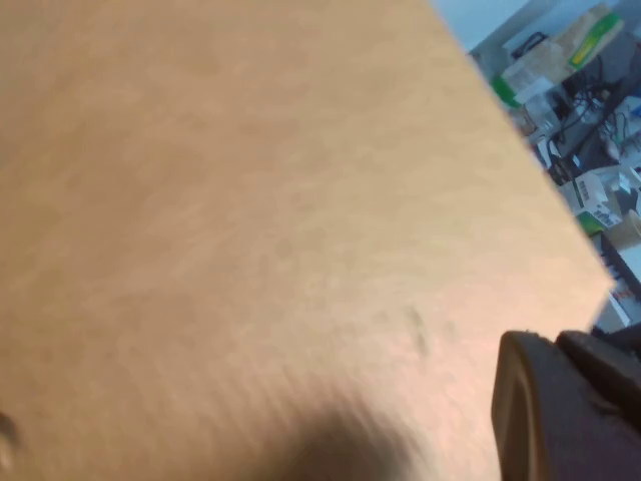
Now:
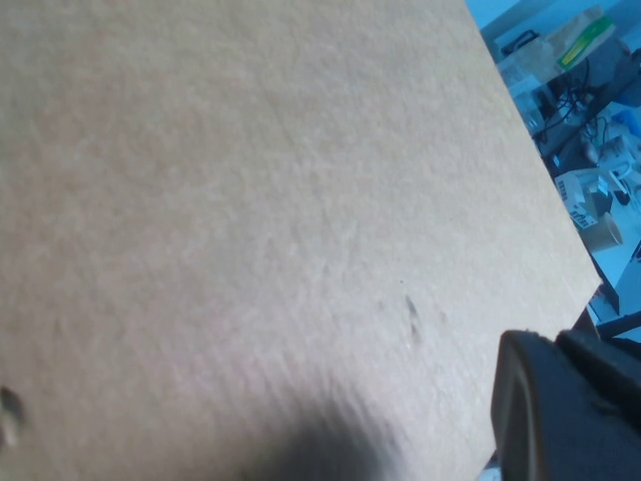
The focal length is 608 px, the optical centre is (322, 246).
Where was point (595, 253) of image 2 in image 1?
[622, 251]
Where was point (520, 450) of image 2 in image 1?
on the gripper
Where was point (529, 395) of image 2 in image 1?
on the gripper
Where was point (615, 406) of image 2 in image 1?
on the gripper
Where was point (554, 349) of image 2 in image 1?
on the gripper
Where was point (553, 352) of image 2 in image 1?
on the gripper
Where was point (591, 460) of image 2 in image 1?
on the gripper
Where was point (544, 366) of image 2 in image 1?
on the gripper
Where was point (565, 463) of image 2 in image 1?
on the gripper
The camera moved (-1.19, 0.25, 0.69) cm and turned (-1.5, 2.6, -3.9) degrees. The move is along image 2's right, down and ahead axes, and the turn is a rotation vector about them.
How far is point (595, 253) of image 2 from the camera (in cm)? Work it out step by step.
In image 1: (622, 251)
Lens distortion: small
Corrected for the turn = (622, 251) rotated by (1.5, -2.6, 3.9) degrees = (588, 254)
Shift in x = 588 - 595 = -7 px, too small to triangulate
Depth by eye ~ 120.2 cm
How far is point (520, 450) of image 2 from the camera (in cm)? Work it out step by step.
In image 1: it moves with the camera, so can't triangulate
Depth by eye ~ 10.0 cm
